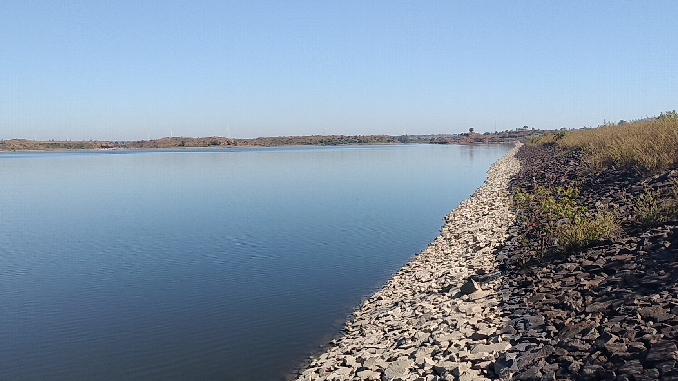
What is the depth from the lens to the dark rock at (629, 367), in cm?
466.8
